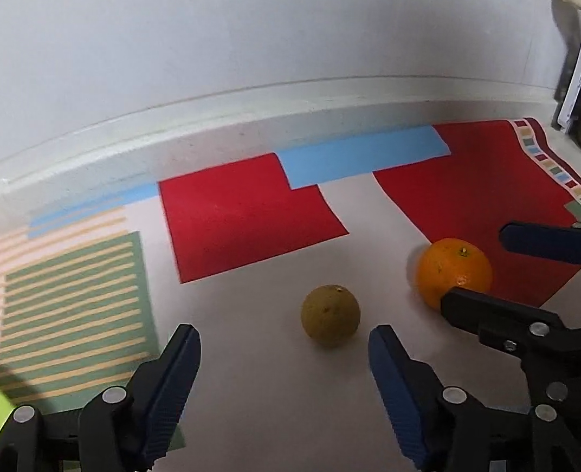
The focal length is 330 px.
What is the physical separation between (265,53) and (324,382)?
211 millimetres

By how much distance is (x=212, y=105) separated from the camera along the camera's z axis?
0.724ft

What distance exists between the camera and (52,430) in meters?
0.06

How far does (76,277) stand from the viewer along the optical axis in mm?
171

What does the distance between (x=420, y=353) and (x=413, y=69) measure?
24.9 centimetres

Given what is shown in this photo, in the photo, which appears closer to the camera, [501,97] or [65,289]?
[65,289]

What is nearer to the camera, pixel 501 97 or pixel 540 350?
pixel 540 350

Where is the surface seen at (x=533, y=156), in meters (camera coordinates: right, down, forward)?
(0.278, -0.092, 0.299)

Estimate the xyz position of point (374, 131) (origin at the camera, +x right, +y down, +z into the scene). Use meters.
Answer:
(0.073, -0.090, 0.271)

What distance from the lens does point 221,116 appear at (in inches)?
8.82

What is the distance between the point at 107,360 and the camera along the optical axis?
0.459 ft

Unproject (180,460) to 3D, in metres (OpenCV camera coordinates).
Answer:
(-0.046, 0.093, 0.110)

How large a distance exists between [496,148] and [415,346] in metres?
0.25

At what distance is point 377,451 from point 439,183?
0.20 meters

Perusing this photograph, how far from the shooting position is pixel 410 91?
0.901 ft

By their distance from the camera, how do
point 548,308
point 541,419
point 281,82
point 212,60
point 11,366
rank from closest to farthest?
point 541,419
point 11,366
point 548,308
point 212,60
point 281,82

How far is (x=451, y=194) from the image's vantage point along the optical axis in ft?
0.77

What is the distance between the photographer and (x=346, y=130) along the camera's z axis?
0.26m

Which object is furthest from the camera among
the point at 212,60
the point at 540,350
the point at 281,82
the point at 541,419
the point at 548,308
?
the point at 281,82

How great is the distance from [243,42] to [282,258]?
5.86 inches

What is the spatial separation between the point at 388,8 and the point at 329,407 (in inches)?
11.02

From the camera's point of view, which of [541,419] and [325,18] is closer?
[541,419]

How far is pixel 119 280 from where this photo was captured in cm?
17.3
